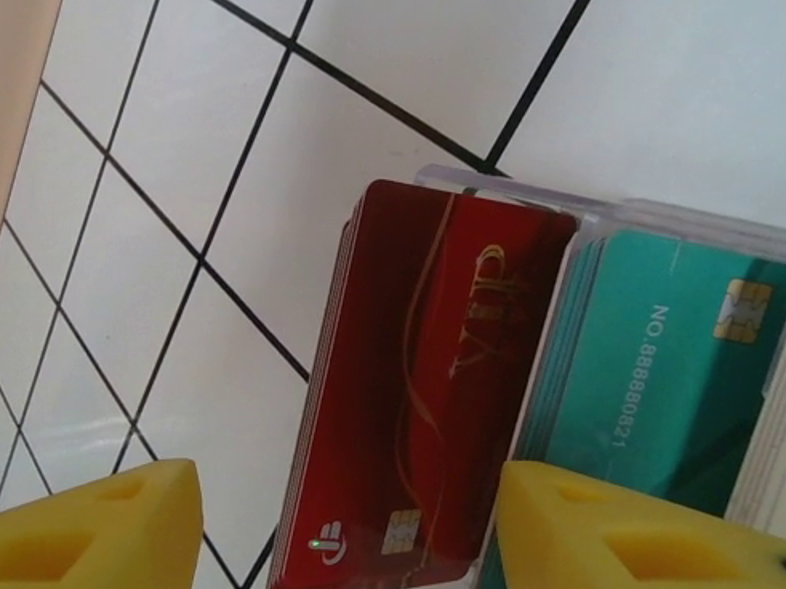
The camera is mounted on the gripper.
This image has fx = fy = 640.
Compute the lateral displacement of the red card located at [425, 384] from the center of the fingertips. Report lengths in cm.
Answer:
About 1.6 centimeters right.
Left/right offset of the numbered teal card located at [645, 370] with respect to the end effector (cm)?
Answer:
5.0 centimeters right to line up with the numbered teal card located at [645, 370].
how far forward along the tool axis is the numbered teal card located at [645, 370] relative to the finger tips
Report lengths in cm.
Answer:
Around 1.8 centimeters to go.
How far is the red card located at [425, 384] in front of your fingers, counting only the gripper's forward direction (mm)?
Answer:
That'd be 36 millimeters.
